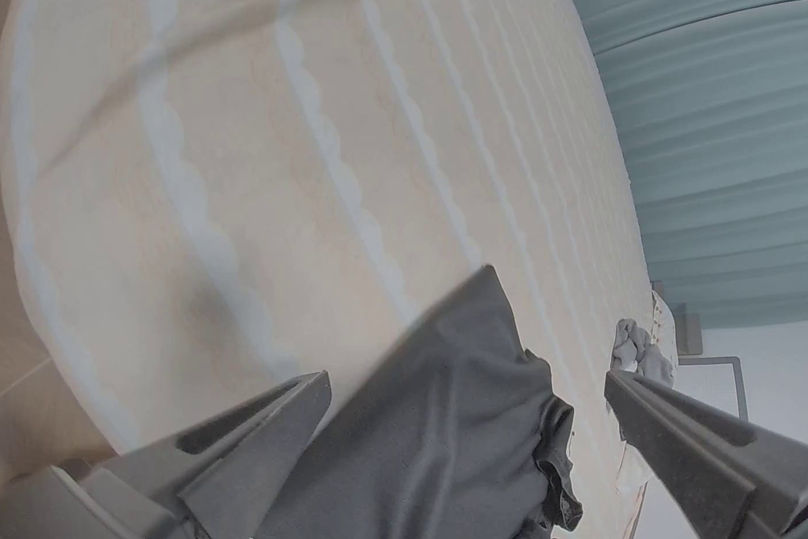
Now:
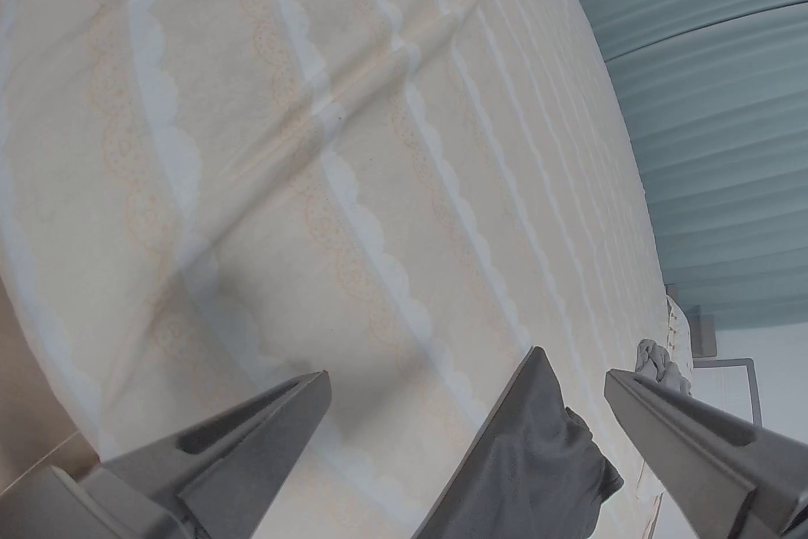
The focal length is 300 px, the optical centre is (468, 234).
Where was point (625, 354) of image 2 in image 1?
[602, 326]
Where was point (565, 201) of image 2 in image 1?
[532, 145]
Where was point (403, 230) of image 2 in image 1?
[342, 100]
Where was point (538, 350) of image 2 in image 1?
[488, 268]
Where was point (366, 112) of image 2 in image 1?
[322, 4]
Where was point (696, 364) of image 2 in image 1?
[681, 360]
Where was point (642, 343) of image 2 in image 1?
[622, 322]
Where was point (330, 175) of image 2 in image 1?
[280, 39]
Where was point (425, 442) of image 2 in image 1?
[338, 316]
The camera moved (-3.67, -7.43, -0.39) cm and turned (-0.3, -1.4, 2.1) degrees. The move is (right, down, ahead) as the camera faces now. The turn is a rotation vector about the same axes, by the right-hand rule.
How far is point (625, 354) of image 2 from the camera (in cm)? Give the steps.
Match in image 1: (602, 326)
Lens distortion: too large to triangulate
Estimated depth ≈ 51.8 cm
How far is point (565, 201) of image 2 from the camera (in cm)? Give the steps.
Match in image 1: (532, 145)
Lens distortion: small
Without the rotation = (532, 145) rotated by (0.3, 1.4, -2.1) degrees = (536, 140)
Disparity in y = 140 - 201 = -61 px
Pixels from centre = 140 - 234 = -94 px
Depth = (focal length * move down - pixels from centre * move ahead) / disparity = (300 * (-7.43) - (-94) * (-0.39)) / (-61) = (-2229 - 36.66) / (-61) = -2265.66 / (-61) = 37.1 cm
